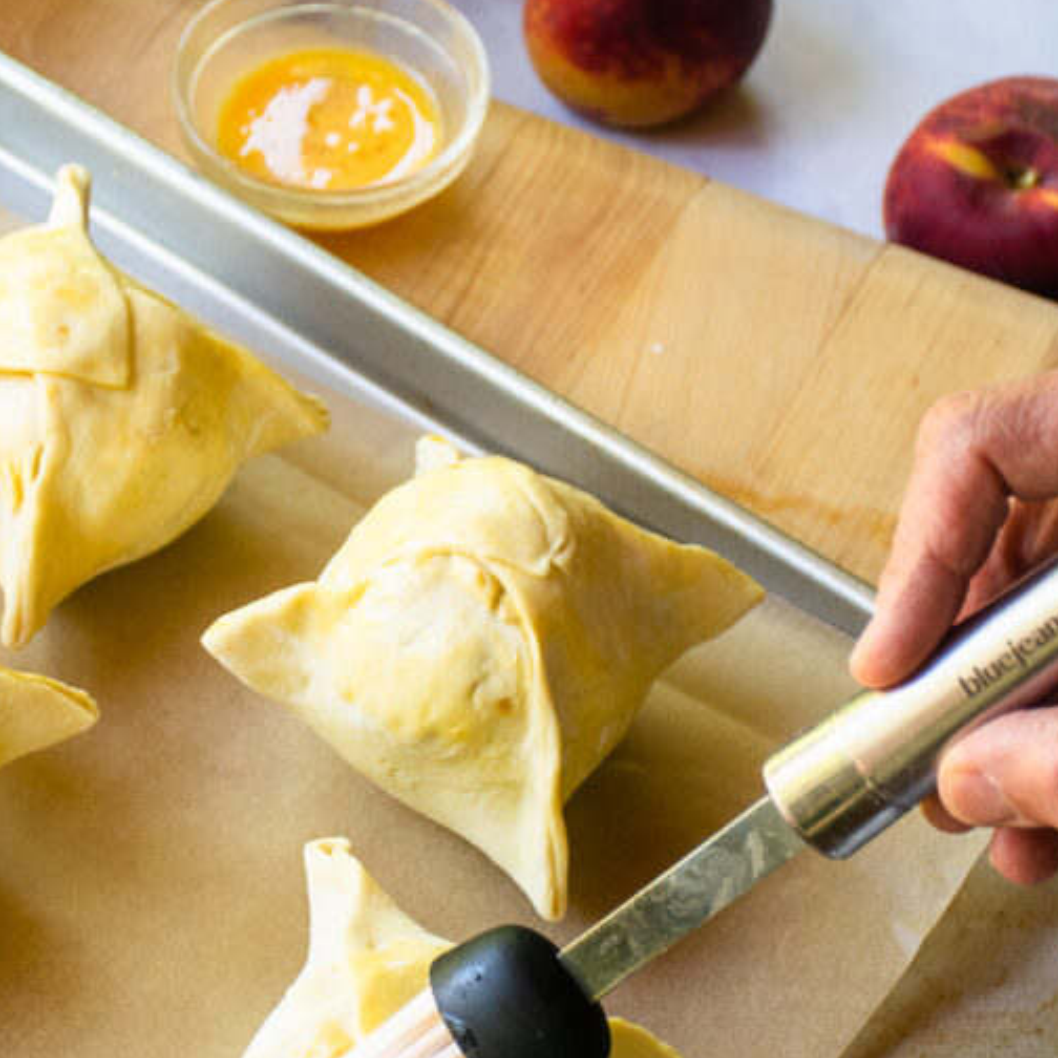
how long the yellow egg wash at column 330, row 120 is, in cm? 5.7
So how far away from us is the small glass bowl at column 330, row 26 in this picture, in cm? 79.2
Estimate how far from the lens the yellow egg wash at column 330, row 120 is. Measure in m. 0.778
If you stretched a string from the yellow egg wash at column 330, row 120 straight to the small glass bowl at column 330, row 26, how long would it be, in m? 0.030
